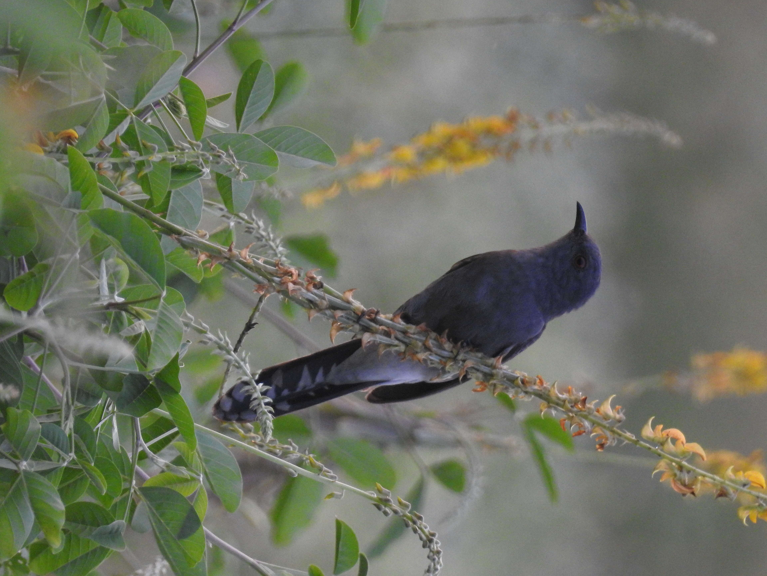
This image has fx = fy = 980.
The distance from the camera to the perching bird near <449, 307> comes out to 49.2 cm.
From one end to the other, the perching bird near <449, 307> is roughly 21.0 cm.
